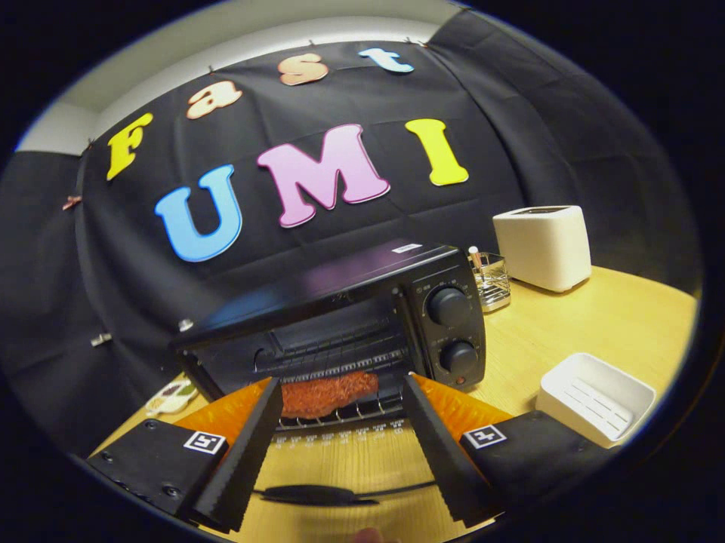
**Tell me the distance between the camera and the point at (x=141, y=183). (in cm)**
approx. 59.0 centimeters

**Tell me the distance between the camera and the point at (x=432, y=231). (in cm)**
approx. 74.8 centimeters

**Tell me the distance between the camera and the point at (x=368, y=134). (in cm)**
approx. 69.4 centimeters

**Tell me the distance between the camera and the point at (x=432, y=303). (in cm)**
approx. 19.5 centimeters

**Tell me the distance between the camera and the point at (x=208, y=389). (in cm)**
approx. 21.3 centimeters

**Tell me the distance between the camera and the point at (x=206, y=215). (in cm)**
approx. 65.5 centimeters

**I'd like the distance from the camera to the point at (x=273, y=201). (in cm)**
approx. 68.1 centimeters

